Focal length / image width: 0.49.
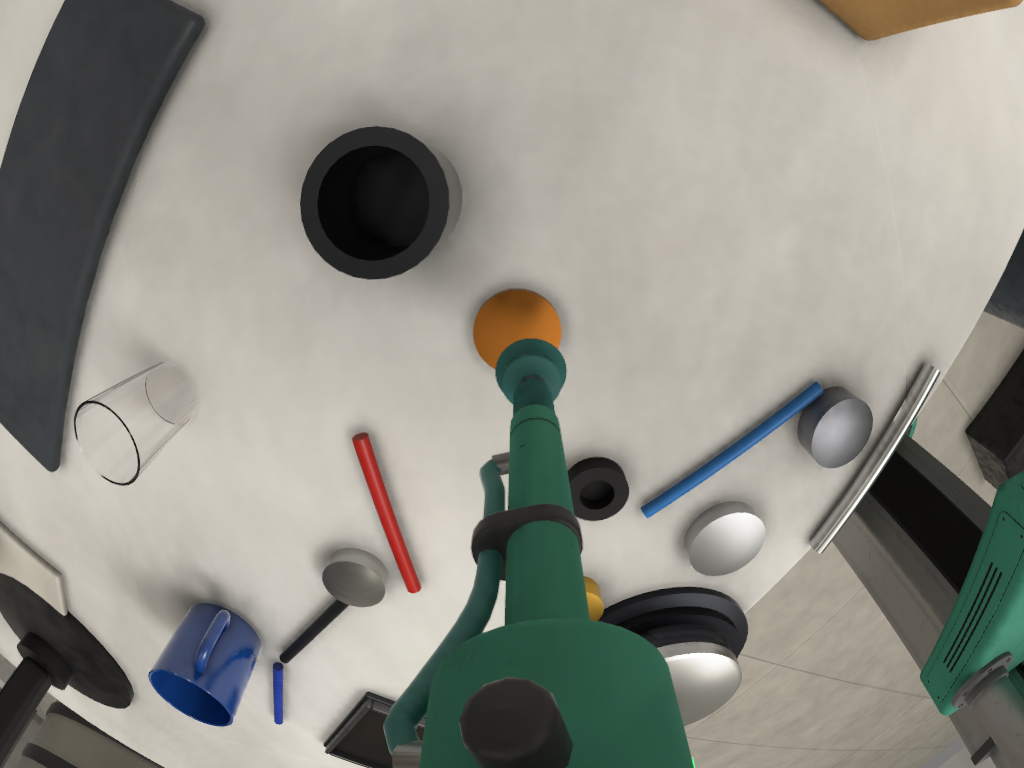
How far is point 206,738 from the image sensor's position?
0.539 m

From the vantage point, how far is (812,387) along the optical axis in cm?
30.5

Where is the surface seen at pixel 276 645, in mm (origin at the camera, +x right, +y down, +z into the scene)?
(-237, 264, 421)

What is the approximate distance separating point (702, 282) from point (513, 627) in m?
0.262

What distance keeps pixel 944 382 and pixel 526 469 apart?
167.6cm

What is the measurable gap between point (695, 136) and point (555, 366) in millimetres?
165

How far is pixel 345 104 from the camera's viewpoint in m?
0.245

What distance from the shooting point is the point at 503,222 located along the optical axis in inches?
10.77

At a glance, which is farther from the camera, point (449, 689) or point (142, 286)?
point (142, 286)

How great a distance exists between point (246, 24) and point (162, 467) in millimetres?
336

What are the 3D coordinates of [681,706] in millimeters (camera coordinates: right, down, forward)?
(152, 288, 367)

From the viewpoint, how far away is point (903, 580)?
1.802 feet

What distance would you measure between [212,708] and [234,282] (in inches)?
16.12

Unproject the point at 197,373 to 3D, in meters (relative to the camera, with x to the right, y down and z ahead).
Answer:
(-0.223, -0.007, 0.309)

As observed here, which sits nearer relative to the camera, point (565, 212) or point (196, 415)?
point (565, 212)

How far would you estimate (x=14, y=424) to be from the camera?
309 millimetres

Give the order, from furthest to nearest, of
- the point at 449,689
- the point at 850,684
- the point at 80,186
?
the point at 850,684 > the point at 80,186 > the point at 449,689

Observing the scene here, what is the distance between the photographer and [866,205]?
0.262 meters

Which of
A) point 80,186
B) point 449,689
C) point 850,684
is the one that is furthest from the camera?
point 850,684

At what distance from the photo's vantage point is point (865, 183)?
256mm

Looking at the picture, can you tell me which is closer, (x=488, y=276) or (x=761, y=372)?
(x=488, y=276)

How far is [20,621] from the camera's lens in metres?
0.431

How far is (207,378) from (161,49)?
22.7 cm
